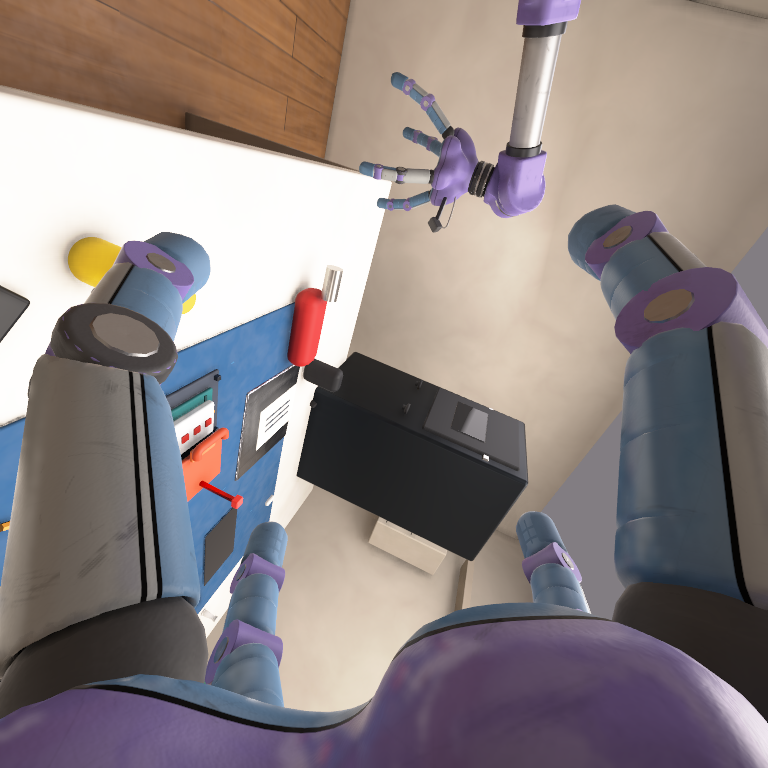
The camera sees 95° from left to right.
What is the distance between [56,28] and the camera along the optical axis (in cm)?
84.3

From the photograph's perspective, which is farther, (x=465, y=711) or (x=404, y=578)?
(x=404, y=578)

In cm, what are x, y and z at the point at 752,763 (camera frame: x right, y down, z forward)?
(2.2, 2.3, 2.1)

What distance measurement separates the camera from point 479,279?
2158mm

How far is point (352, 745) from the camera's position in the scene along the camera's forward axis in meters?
0.032

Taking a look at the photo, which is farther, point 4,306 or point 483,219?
point 483,219

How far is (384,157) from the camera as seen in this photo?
203.6 centimetres

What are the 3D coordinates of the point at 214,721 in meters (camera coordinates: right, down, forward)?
(-0.019, 0.038, 0.040)

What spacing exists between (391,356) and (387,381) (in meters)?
1.055

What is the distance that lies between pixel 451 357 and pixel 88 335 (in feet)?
7.956

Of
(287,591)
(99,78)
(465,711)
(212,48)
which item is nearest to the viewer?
(465,711)

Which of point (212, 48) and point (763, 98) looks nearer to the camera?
point (212, 48)

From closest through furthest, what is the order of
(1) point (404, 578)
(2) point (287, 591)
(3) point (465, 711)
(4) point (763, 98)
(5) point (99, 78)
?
(3) point (465, 711) < (5) point (99, 78) < (4) point (763, 98) < (2) point (287, 591) < (1) point (404, 578)

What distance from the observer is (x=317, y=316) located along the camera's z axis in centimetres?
90.4

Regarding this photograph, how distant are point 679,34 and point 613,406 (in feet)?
5.906

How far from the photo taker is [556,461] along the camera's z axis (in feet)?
8.261

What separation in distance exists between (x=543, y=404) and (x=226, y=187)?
2.295 meters

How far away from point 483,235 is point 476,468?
56.32 inches

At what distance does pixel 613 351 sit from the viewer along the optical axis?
2.095 m

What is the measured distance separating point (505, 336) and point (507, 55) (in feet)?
4.618

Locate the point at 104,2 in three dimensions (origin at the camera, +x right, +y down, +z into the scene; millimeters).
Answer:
(-721, -985, 906)

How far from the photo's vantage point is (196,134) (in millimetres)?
494

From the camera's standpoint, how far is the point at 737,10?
4.643 ft
